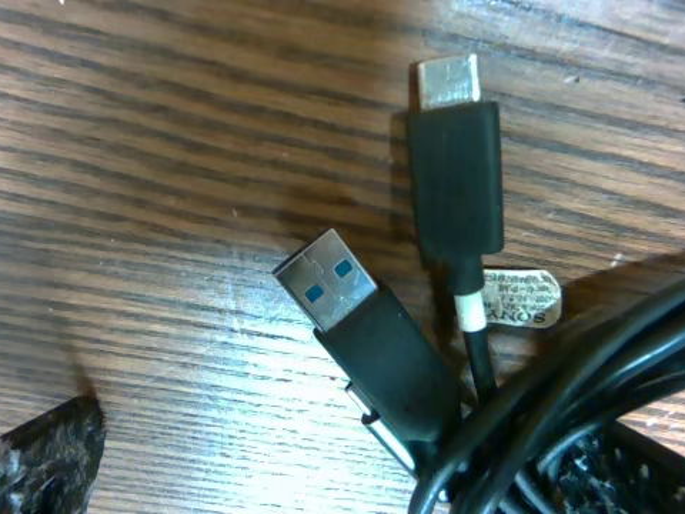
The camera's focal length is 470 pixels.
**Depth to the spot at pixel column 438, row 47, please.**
65 mm

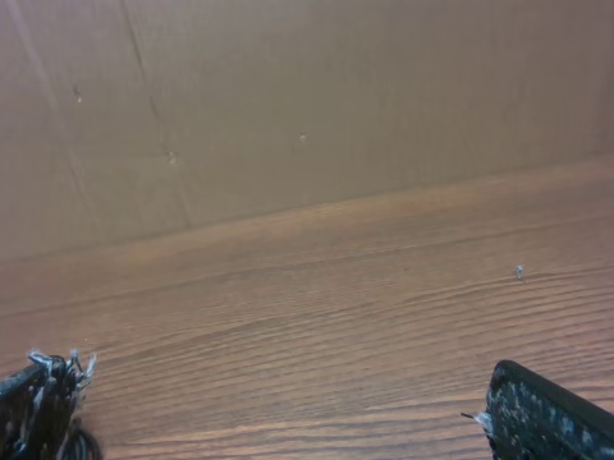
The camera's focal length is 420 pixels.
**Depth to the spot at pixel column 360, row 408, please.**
299 mm

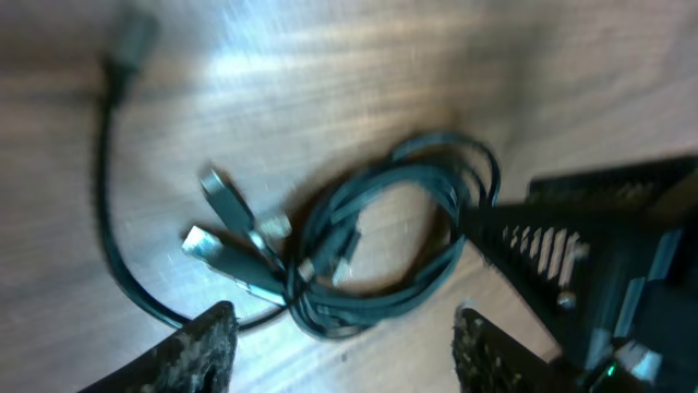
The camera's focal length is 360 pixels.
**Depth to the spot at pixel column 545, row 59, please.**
212 mm

